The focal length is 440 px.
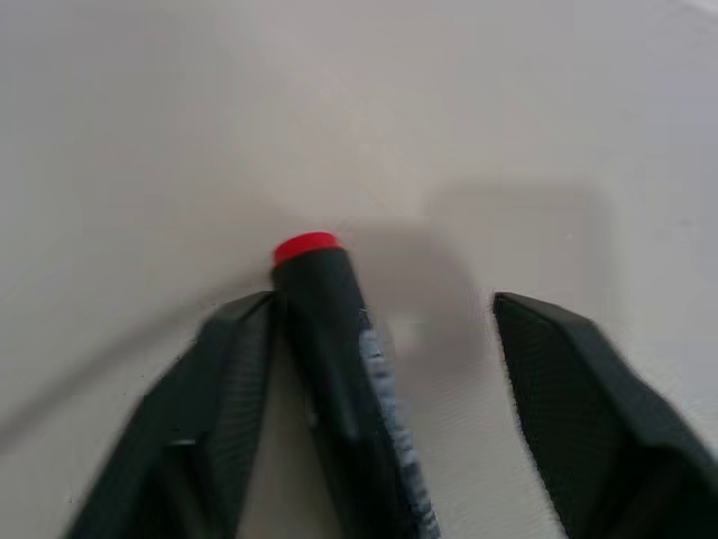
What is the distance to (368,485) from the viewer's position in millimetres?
81

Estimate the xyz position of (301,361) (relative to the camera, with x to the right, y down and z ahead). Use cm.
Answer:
(-1.2, 1.8, 9.0)

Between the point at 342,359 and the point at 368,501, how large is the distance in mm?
26

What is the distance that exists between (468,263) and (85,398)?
8.8 centimetres

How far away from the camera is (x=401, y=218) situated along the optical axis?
0.360ft

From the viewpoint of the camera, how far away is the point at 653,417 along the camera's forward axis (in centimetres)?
6.1

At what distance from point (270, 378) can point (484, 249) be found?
2.35 inches

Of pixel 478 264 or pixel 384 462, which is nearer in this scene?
pixel 384 462

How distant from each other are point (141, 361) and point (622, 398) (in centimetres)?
8.7

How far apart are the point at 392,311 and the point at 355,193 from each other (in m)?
0.030

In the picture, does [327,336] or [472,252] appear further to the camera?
[472,252]

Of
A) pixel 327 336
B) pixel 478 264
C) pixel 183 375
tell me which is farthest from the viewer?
pixel 478 264

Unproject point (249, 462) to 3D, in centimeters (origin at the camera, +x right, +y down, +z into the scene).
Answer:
(-1.9, 3.3, 7.6)

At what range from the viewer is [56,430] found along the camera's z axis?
8.3cm

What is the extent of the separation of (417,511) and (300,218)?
0.067m

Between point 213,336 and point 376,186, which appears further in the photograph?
point 376,186

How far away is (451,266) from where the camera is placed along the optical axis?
0.108 meters

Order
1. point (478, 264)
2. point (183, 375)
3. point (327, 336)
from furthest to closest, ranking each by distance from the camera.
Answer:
point (478, 264)
point (327, 336)
point (183, 375)

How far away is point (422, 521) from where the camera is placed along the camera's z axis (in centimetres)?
8.1

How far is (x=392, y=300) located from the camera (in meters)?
0.105

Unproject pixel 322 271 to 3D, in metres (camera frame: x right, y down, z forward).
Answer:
(-0.007, 0.000, 0.091)

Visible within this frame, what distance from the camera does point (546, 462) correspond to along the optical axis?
0.261 feet

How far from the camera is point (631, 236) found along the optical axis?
11.8cm
